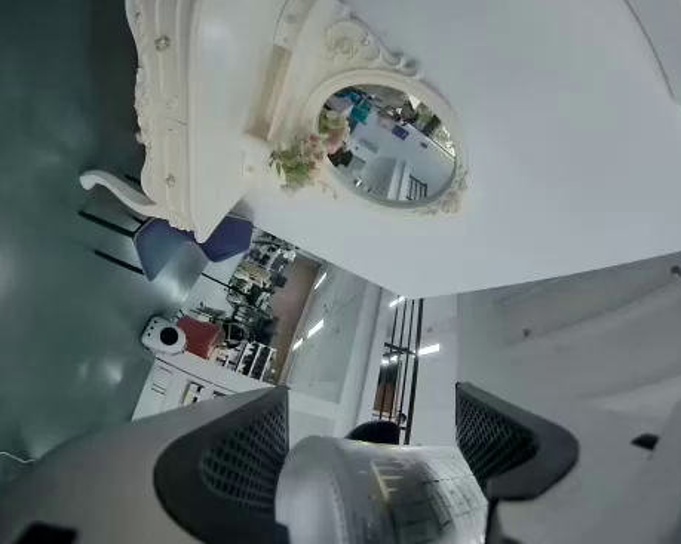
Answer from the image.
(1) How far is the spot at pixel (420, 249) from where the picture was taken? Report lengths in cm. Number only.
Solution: 112.7
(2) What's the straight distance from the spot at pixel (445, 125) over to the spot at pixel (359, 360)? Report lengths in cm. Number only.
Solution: 299.1
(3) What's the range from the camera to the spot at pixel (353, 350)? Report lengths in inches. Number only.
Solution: 121.5
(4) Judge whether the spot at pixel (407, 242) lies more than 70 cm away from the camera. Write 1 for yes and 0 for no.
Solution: 1
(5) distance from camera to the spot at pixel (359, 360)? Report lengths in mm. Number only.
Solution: 3025
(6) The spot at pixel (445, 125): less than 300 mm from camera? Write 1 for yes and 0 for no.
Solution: 0
